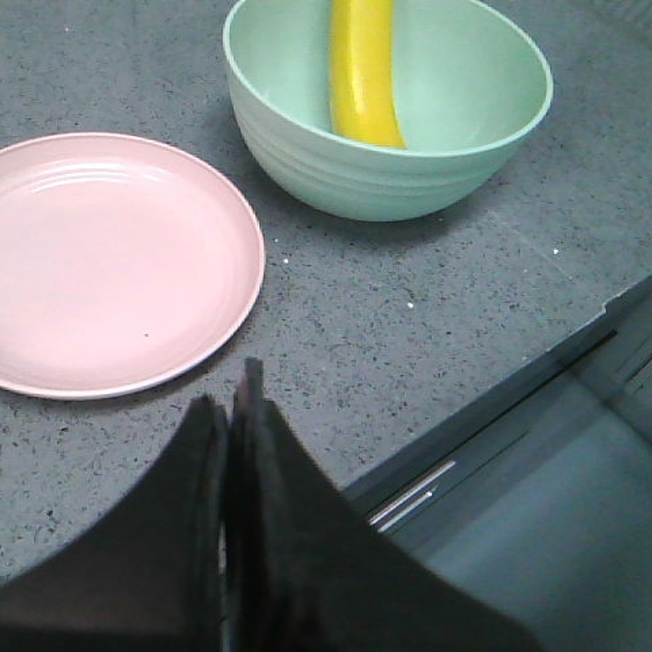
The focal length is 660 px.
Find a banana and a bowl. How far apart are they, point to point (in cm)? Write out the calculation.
Banana: at (360, 55), depth ≈ 43.2 cm
Bowl: at (472, 75), depth ≈ 45.3 cm
Difference across the image ≈ 7.9 cm
Depth difference = 45.3 − 43.2 = 2.1 cm
Straight-line distance = √(difference across the image² + depth difference²) = √(7.9² + 2.1²) = 8.2 cm
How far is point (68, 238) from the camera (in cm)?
40.6
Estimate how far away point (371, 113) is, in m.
0.430
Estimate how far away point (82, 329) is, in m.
0.365
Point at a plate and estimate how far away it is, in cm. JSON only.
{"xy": [82, 265], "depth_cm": 39.3}
